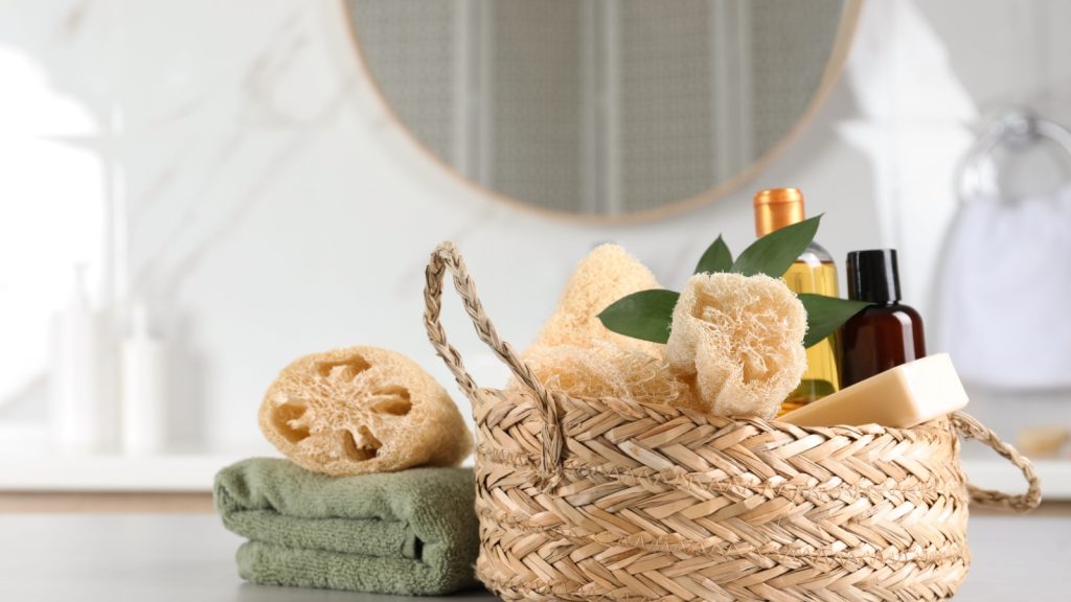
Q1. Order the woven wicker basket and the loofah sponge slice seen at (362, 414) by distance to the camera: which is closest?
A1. The woven wicker basket.

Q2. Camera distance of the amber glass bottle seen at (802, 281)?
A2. 756 mm.

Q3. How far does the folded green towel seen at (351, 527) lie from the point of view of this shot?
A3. 770 mm.

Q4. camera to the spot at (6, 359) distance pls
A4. 1811 mm.

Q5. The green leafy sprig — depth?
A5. 701 mm.

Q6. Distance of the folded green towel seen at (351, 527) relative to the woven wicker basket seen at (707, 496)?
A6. 221 mm.

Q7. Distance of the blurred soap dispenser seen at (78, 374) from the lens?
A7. 1701 mm.

